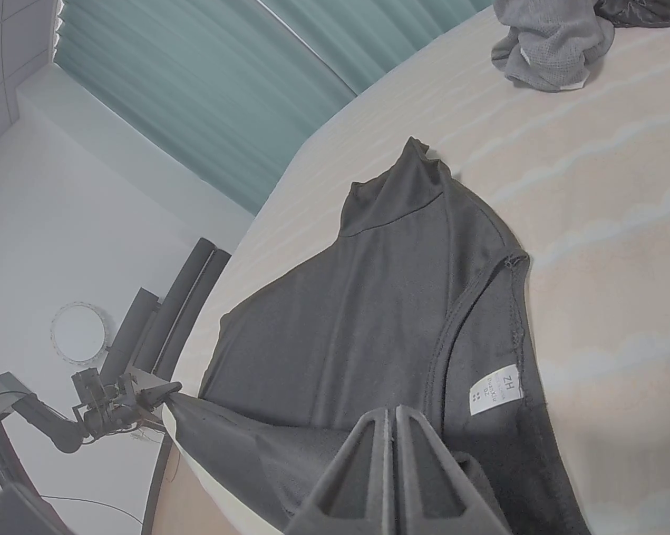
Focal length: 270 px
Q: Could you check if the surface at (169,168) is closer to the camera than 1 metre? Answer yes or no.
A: no
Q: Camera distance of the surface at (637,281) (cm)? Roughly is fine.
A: 9 centimetres
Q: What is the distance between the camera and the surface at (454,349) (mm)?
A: 161 millimetres
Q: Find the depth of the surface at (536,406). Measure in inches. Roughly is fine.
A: 4 inches
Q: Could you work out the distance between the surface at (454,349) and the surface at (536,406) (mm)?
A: 64 millimetres
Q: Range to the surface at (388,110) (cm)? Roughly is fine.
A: 62 centimetres
